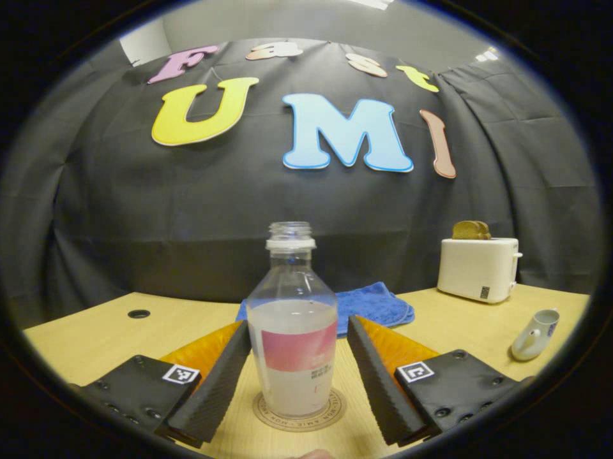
What is the depth value of pixel (315, 303)? Report lengths in m. Number only.
Answer:
0.118
is pixel (370, 373) behind pixel (340, 293) depth-wise
(Y/N)
Answer:
N.
camera to pixel (184, 236) distance pls
Report lengths in m. Number only.
Answer:
0.460
